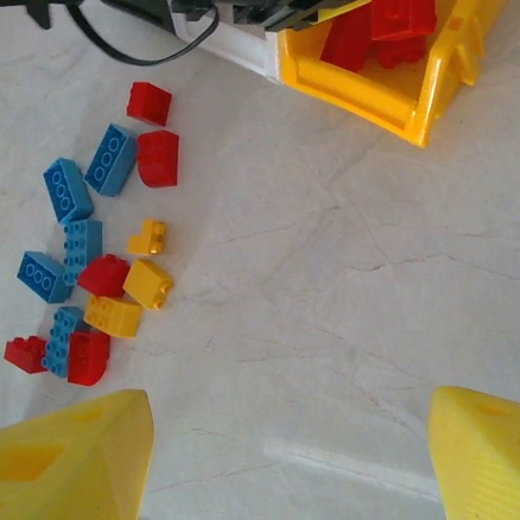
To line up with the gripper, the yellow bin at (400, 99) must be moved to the left in this image.
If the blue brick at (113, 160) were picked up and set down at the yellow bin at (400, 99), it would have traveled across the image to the right.
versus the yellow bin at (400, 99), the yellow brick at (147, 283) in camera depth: farther
